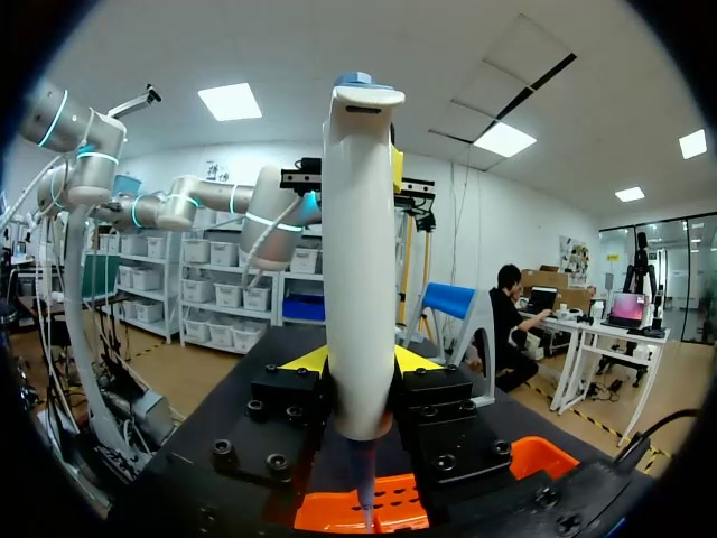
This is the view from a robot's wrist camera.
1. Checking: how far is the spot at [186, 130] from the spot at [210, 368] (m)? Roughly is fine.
2.89 metres.
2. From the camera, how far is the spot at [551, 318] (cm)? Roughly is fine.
144 centimetres.
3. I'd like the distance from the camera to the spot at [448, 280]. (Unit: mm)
2891 millimetres.
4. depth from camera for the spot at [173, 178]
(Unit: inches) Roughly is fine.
98 inches.
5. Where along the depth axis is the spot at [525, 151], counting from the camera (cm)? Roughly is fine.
223 centimetres.
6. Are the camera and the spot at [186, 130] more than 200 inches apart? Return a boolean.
False
